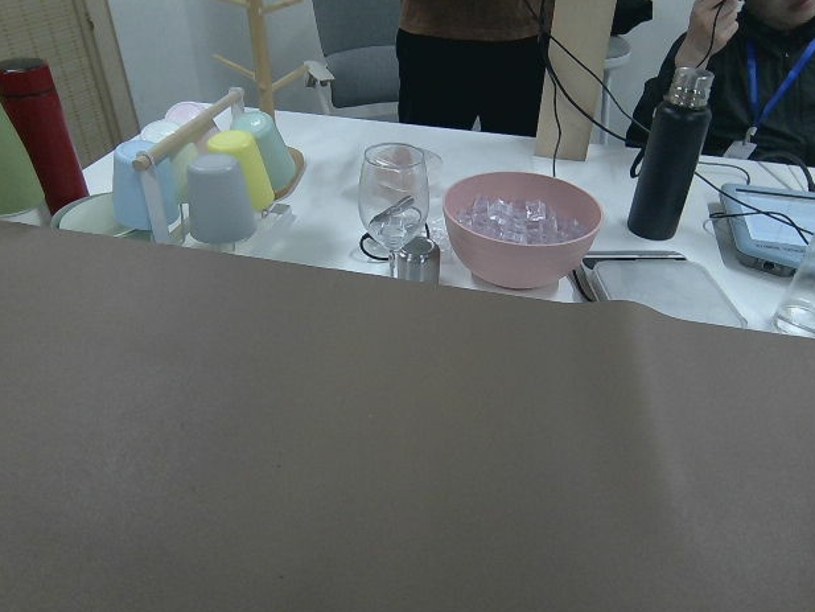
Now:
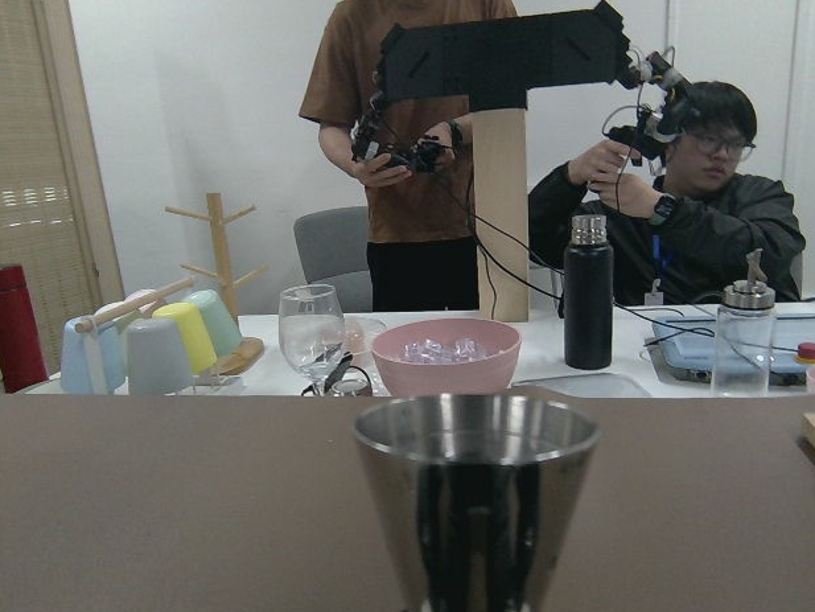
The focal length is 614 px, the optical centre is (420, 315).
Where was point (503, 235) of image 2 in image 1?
[578, 65]
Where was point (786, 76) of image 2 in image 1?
out of view
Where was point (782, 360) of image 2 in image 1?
out of view
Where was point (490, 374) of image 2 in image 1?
[568, 256]
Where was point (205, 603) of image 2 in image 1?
[355, 546]
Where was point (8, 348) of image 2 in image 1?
[44, 160]
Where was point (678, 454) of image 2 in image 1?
[779, 410]
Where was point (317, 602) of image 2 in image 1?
[461, 556]
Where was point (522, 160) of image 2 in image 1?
out of view
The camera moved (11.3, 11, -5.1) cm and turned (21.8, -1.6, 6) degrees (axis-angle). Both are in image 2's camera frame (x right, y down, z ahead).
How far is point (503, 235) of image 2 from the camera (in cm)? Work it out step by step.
Match in image 1: (578, 65)
Lens distortion: small
Without the rotation = (578, 65) rotated by (-21.8, 1.6, -6) degrees = (570, 295)
Parallax in x = 570 − 503 = 67 px
Pixels from centre = 570 − 420 = 150 px
Depth = (focal length × move right − pixels from centre × move ahead) / parallax = (614 × 11.3 − 150 × (-5.1)) / 67 = (6938.2 − (-765)) / 67 = 7703.2 / 67 = 115.0 cm
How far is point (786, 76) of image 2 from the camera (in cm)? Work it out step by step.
Match in image 1: out of view, so can't triangulate
Depth ≈ 225.2 cm
